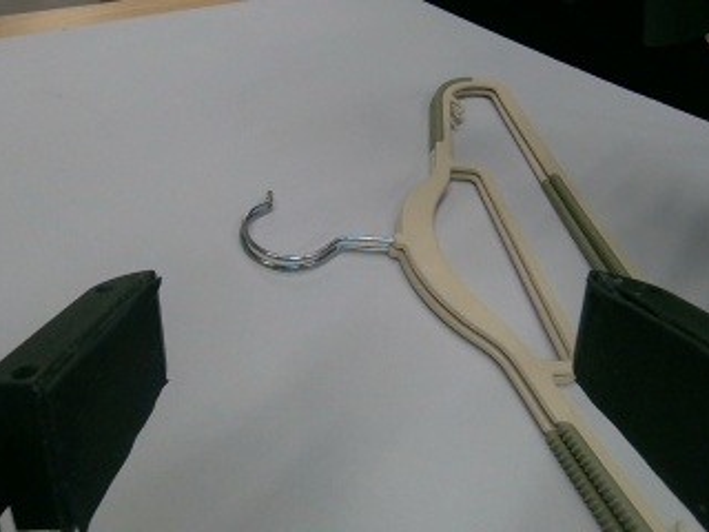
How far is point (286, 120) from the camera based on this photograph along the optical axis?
32.8 centimetres

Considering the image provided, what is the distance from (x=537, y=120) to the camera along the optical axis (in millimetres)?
400

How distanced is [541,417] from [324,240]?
0.422ft

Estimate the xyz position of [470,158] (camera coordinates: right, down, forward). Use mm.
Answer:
(79, -74, 337)

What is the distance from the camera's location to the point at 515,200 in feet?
1.018

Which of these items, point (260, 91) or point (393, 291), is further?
point (260, 91)

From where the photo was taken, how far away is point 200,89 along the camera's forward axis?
1.101 feet

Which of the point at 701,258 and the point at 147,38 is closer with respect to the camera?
the point at 701,258

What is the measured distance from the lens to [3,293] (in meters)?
0.189

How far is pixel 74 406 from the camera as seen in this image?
0.206 feet

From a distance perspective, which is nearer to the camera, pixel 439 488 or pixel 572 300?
pixel 439 488

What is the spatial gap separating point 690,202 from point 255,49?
348 millimetres

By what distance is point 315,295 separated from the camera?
0.223m

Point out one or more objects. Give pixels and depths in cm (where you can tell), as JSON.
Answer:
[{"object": "hanger", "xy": [426, 220]}, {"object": "hook", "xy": [291, 262], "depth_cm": 23.3}]

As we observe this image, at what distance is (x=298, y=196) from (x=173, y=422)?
14.5 cm

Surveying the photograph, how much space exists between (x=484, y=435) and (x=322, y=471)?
0.216 ft

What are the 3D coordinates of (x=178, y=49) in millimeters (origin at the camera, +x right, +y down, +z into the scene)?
(-141, -173, 373)

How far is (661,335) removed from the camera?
0.257 ft
